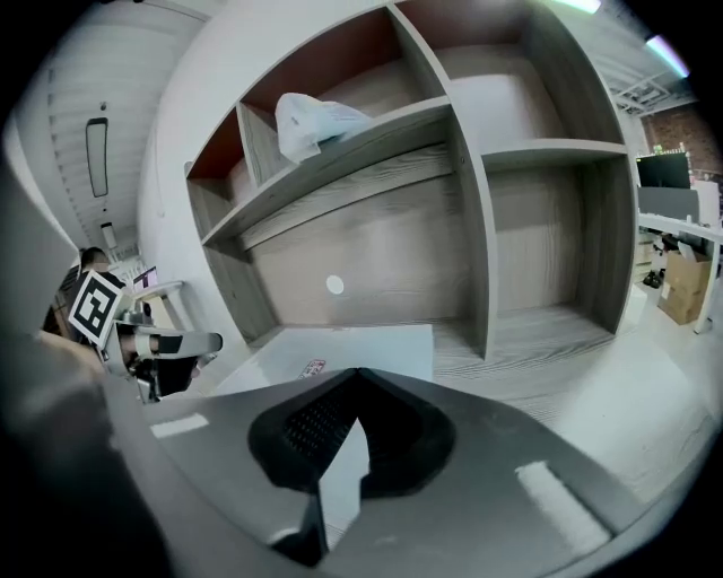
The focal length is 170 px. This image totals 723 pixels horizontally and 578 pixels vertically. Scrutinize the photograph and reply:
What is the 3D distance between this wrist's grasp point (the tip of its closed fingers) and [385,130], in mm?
250

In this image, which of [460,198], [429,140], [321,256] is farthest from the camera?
[321,256]

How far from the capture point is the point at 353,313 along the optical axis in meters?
0.428

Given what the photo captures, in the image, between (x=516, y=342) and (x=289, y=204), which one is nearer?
(x=516, y=342)

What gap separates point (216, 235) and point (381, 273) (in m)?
0.427

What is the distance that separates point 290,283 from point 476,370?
0.470 meters

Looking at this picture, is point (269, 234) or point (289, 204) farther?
point (269, 234)

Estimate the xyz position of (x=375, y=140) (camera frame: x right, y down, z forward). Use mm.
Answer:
(18, -191, 182)

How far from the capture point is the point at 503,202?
0.738ft

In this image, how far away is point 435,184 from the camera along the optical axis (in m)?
0.256

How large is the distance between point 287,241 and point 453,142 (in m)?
0.404

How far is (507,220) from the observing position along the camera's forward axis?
0.233 meters

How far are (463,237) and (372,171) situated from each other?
0.202m

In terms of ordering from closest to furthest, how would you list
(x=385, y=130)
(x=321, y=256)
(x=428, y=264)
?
(x=385, y=130)
(x=428, y=264)
(x=321, y=256)

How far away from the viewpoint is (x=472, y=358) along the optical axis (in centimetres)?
22.2

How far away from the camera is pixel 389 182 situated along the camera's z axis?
0.272 meters

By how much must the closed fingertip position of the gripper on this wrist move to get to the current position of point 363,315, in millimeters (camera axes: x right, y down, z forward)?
(11, 18, 313)

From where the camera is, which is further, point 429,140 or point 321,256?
point 321,256

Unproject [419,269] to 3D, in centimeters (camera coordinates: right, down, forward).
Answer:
(11.5, -3.5, 32.7)

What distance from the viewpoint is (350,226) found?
0.342 m

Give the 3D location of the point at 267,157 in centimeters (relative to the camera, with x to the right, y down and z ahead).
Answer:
(-17.6, -24.1, 24.9)

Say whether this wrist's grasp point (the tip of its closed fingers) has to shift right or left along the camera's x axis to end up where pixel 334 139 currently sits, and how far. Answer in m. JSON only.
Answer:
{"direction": "left", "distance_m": 0.025}

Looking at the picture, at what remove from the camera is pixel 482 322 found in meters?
0.220

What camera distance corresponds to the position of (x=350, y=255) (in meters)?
0.369

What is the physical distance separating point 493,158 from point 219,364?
73.4 centimetres

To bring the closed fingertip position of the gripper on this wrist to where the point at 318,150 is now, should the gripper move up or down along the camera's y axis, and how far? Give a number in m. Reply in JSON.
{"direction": "up", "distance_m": 0.216}

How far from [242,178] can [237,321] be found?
0.431 metres
